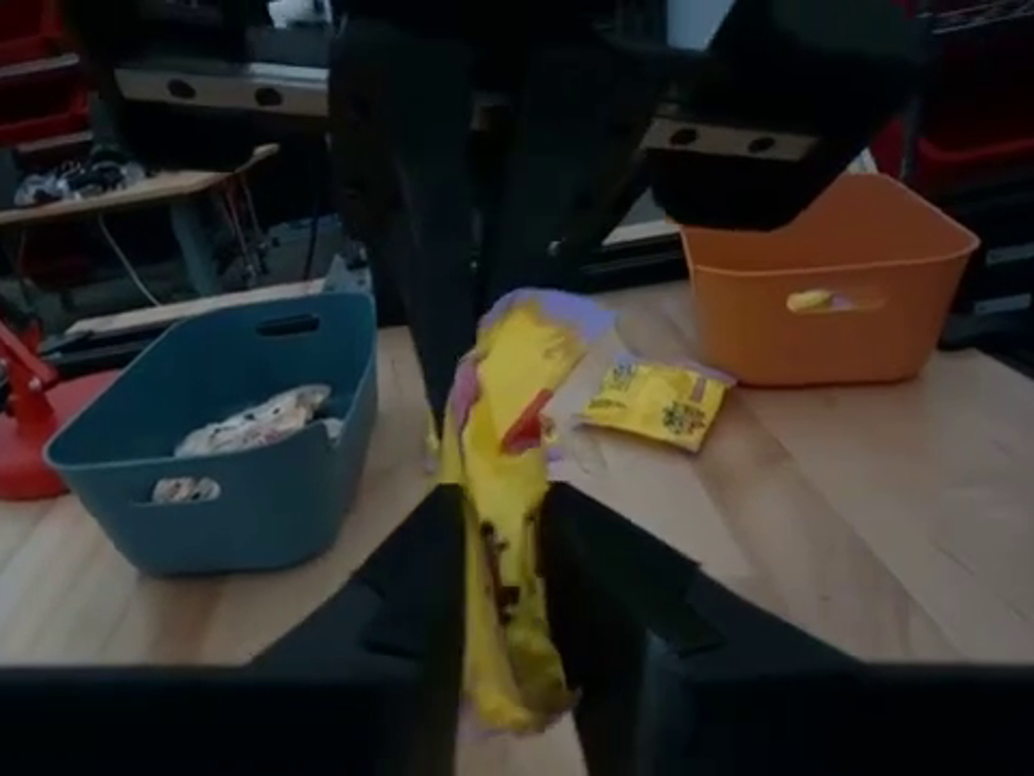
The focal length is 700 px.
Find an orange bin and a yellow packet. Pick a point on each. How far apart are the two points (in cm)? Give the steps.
Orange bin: pixel (823, 292), depth ≈ 37.6 cm
Yellow packet: pixel (655, 399), depth ≈ 40.8 cm
Difference across the image ≈ 10.1 cm
Depth difference = 40.8 − 37.6 = 3.2 cm
Straight-line distance = √(difference across the image² + depth difference²) = √(10.1² + 3.2²) = 10.6 cm
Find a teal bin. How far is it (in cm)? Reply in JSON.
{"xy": [248, 352], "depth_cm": 49.5}
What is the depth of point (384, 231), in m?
0.169
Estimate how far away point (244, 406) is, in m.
0.497
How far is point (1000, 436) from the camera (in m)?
0.345
